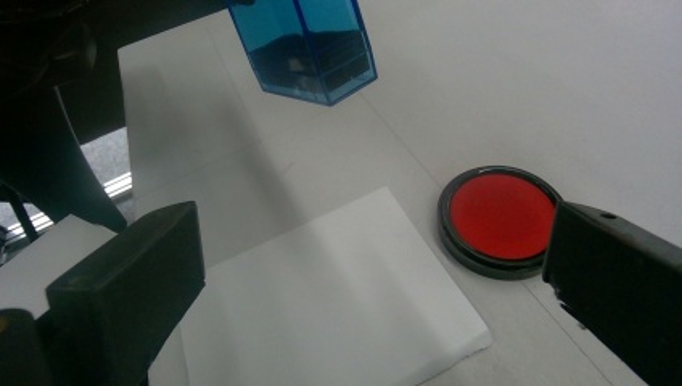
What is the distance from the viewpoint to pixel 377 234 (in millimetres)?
212

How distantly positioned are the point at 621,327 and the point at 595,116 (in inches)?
8.55

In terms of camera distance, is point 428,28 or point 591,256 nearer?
point 591,256

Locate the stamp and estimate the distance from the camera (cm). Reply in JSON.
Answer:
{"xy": [308, 49], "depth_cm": 10.3}

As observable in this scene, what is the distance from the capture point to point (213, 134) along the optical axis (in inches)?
11.56

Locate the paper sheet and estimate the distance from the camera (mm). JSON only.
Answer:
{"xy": [338, 296], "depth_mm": 194}

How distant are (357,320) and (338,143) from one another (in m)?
0.13

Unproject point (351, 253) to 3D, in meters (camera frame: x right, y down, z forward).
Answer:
(0.007, 0.036, 0.208)

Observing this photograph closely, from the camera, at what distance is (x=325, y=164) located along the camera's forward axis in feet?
0.83

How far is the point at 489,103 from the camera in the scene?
0.851 ft

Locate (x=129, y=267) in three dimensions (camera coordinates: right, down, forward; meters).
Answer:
(-0.037, 0.013, 0.061)

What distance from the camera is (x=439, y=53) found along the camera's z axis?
0.30 metres

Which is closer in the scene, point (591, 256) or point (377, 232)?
point (591, 256)

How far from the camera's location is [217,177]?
0.26 meters

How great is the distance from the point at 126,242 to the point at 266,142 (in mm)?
215

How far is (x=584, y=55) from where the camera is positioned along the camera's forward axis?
272mm

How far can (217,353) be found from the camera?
0.19 meters

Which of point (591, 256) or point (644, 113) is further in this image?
point (644, 113)

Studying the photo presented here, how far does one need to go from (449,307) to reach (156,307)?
149 mm
